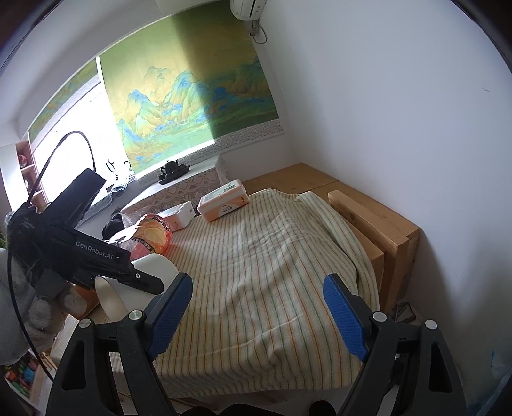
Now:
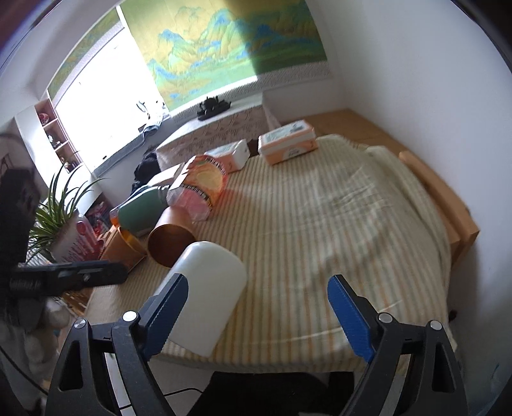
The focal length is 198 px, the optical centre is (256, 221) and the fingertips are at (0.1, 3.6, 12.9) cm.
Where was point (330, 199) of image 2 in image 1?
[249, 243]
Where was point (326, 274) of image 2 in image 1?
[236, 302]
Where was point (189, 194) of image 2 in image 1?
[141, 248]
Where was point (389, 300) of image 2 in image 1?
[290, 315]
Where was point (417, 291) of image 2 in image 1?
[319, 304]
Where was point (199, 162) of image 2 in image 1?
[147, 220]
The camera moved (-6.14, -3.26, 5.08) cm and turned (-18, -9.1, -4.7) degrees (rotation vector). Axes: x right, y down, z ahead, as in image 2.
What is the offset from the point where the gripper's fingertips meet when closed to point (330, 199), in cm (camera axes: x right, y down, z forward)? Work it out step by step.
Match in image 1: (249, 243)
Lens distortion: too large to triangulate
Depth: about 25.8 cm
Right of the camera: about 10.1 cm
Down from the camera: about -3.1 cm
Offset = (right, down, depth) - fingertips = (10.1, -3.1, 25.8) - (0.1, 3.6, 12.9) = (10.0, -6.7, 12.9) cm
Between the fingers? no
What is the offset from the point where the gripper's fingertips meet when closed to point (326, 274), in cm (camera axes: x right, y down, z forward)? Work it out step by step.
Match in image 1: (236, 302)
Lens distortion: too large to triangulate
Depth: about 18.3 cm
Right of the camera: about 6.9 cm
Down from the camera: about 5.2 cm
Offset = (right, down, depth) - fingertips = (6.9, 5.2, 18.3) - (0.1, 3.6, 12.9) = (6.8, 1.6, 5.4) cm
Between the fingers? no
